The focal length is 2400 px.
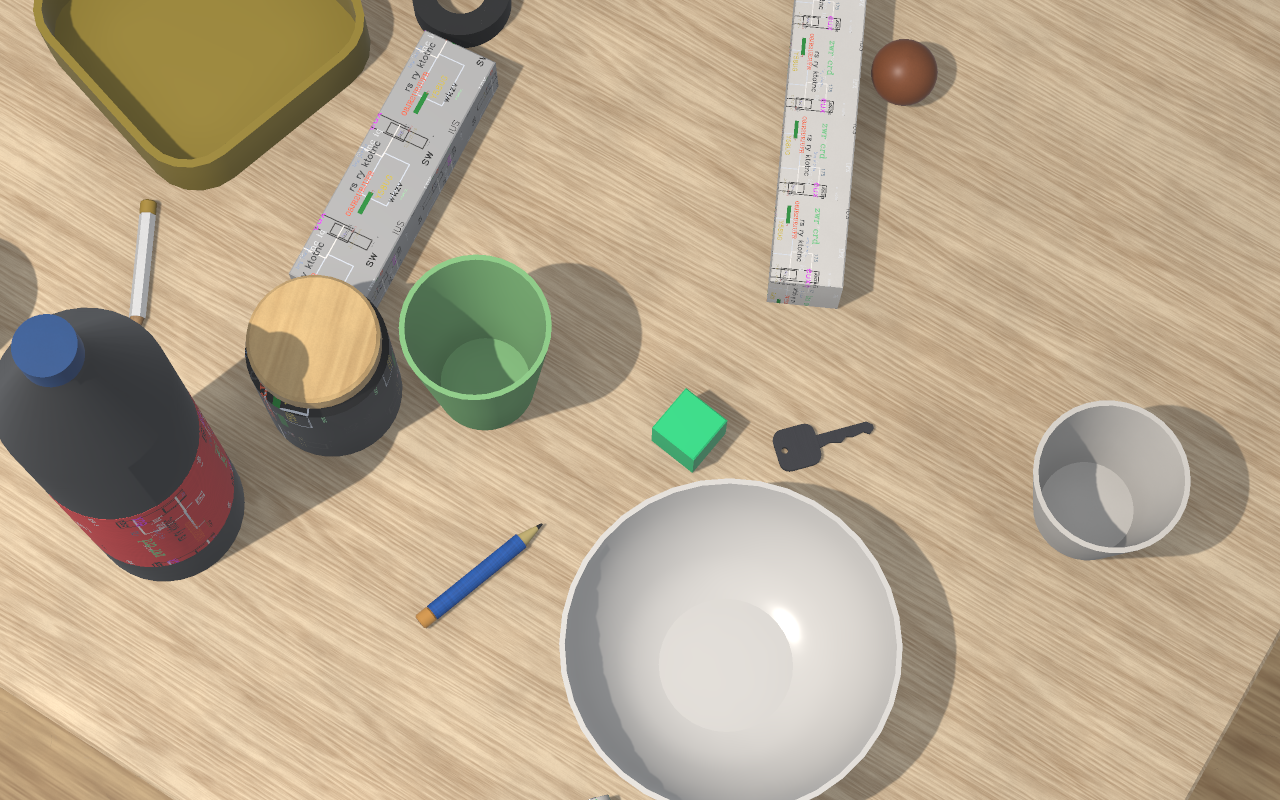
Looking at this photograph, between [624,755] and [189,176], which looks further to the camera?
[189,176]

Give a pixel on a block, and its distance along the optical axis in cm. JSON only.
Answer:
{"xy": [689, 430], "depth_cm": 136.7}

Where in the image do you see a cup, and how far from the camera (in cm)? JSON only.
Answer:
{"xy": [1108, 480], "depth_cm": 138.9}

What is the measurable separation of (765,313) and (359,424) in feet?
0.826

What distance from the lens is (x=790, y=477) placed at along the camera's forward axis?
1392mm

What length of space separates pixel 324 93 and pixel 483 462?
24.5cm

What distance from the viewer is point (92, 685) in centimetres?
135.5

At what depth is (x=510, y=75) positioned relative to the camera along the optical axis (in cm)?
146.0

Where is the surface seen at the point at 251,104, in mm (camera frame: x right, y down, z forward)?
(-234, -178, 1450)

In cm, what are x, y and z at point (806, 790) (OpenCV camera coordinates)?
(8.9, 20.9, 128.6)

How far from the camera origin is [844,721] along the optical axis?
1323 millimetres

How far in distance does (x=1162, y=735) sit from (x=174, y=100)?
0.690 m

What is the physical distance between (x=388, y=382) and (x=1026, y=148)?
41.5 cm

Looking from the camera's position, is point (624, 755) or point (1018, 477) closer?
point (624, 755)

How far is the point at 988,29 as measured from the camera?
147.1cm

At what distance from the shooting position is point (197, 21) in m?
1.465

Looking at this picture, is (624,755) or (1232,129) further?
(1232,129)

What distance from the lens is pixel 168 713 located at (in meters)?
1.351

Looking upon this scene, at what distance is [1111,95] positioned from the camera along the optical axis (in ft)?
4.789
